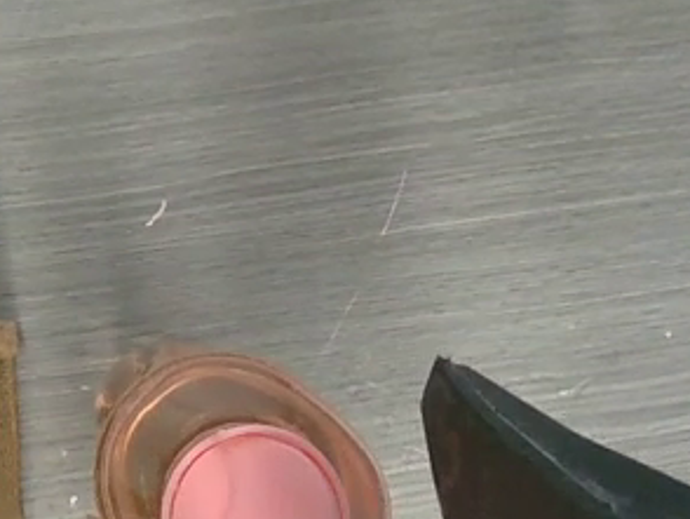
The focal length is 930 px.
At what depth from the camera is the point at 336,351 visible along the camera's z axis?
353mm

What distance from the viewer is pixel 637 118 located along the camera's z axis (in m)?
0.39

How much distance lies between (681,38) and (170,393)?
29.5cm

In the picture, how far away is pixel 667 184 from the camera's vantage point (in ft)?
1.27

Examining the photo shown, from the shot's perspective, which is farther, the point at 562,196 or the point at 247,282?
the point at 562,196

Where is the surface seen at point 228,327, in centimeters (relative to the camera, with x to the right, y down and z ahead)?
(-4.5, 2.6, 34.8)

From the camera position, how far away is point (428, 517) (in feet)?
1.15

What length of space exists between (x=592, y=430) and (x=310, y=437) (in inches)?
8.40

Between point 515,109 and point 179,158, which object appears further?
point 515,109

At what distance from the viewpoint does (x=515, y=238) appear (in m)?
0.37

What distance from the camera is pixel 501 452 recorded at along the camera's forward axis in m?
0.12

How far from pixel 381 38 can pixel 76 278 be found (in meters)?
0.15

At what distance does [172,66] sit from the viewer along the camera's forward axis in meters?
0.36

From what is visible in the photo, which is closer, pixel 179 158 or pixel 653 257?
pixel 179 158

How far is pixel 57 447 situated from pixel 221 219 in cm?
10.6

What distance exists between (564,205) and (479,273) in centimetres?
4.4

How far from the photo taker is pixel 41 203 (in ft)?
1.12

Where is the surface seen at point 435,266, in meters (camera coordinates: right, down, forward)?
(0.034, 0.003, 0.365)

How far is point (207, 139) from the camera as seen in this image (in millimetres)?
357

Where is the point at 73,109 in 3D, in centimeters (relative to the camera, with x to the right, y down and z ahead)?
(-10.6, -5.9, 35.0)

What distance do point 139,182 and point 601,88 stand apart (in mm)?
189
